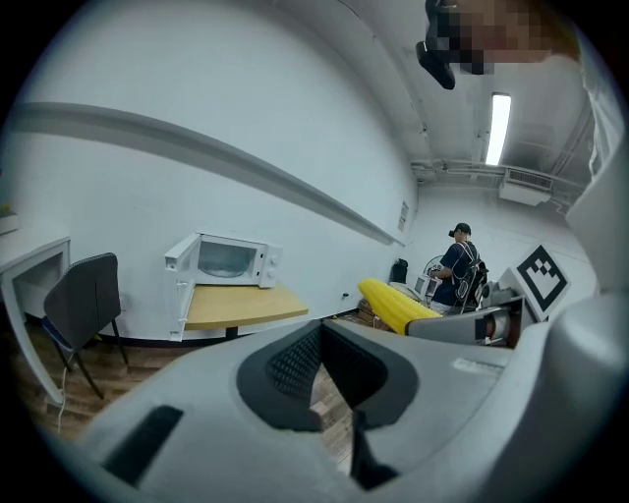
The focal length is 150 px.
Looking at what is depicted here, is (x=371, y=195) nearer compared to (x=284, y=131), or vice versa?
(x=284, y=131)

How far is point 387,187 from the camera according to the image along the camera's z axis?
2.025 m

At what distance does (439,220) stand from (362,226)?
7.524 ft

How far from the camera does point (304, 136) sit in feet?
3.240

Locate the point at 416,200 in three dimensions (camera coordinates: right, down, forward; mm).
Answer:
(2413, -1192, 3136)

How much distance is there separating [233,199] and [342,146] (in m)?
1.111

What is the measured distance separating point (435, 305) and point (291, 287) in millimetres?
1539

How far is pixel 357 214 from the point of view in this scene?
1.679 metres

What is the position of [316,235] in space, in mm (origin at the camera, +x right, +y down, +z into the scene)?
(-3, -147, 1508)

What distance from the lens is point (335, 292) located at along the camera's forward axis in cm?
193.1

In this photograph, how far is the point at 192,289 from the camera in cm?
49.9

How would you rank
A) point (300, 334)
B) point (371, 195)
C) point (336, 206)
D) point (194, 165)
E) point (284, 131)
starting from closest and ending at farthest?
point (300, 334), point (194, 165), point (284, 131), point (336, 206), point (371, 195)

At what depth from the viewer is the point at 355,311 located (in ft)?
8.109

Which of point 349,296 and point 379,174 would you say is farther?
point 349,296

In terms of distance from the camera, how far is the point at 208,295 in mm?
558

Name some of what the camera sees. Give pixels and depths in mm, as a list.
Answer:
- wooden table [242, 308]: 564 mm
- corn [397, 305]: 152 mm
- white microwave [229, 260]: 898 mm

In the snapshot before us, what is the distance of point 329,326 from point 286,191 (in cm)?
124.1

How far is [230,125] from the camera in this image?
2.144 feet
